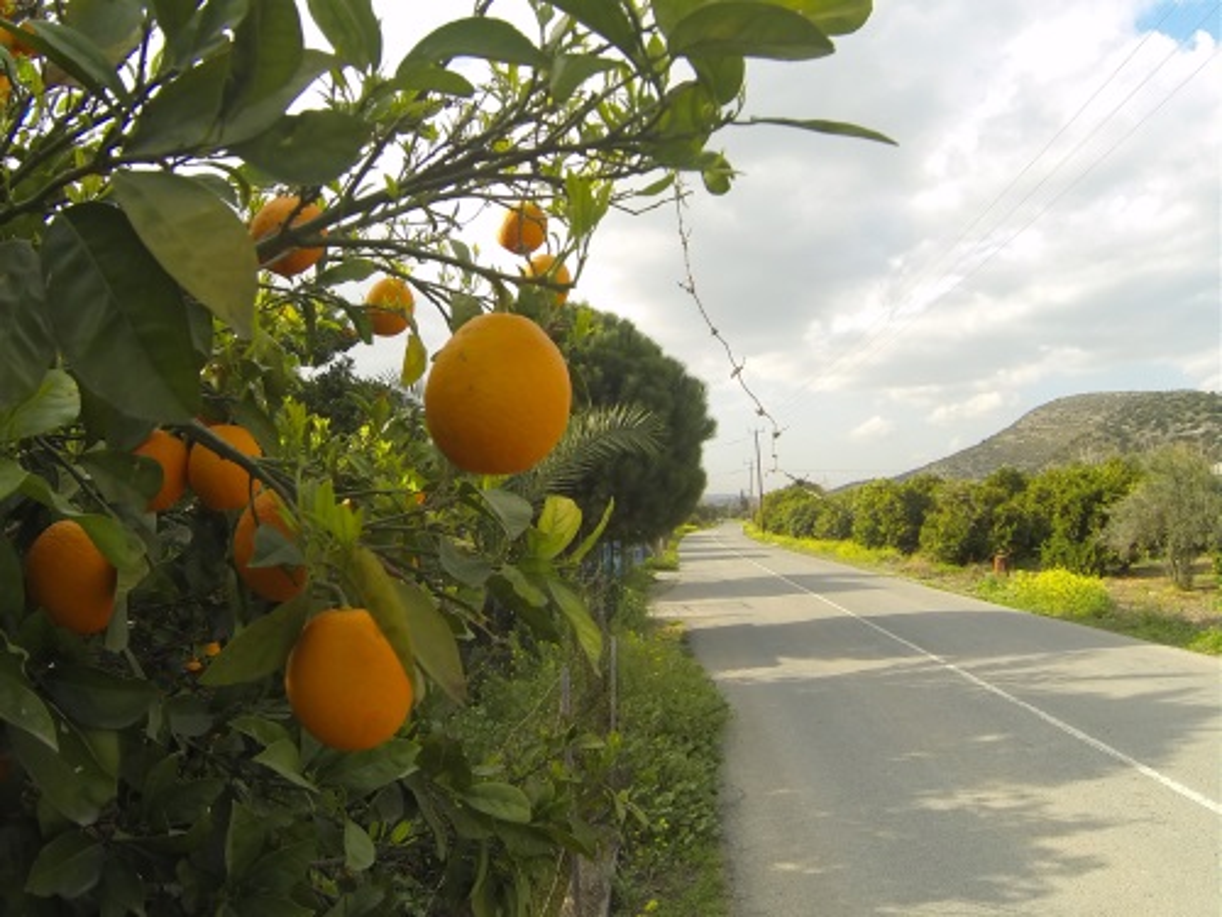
Estimate the distance that separates the green leaf at pixel (x=120, y=316) and the orange at pixel (x=497, y=394).
0.207 meters
Straight-line distance, point (x=167, y=99) to point (x=196, y=57)?
0.022 meters
Point (x=839, y=6) to point (x=712, y=37), how far?
0.094 meters
